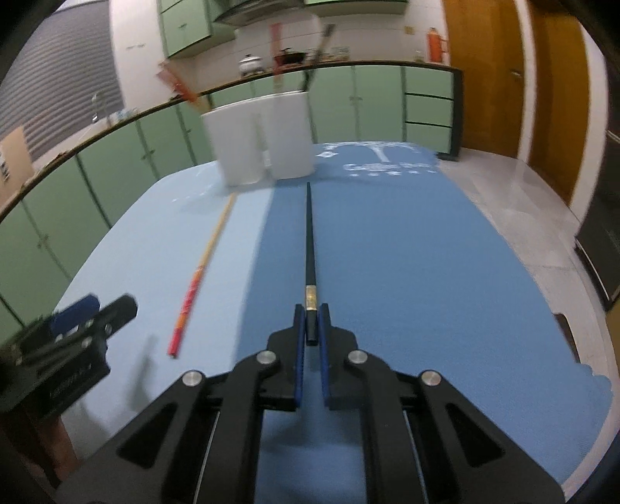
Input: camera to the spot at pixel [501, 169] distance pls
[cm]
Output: 146.7 cm.
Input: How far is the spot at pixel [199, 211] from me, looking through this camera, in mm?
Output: 295 mm.
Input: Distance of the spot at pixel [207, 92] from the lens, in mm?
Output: 1662 mm.
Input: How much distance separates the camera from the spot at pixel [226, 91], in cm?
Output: 164.5 cm.
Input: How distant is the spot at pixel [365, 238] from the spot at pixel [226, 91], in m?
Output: 2.175 m.
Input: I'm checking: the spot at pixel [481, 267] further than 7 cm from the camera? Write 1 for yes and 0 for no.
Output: 1
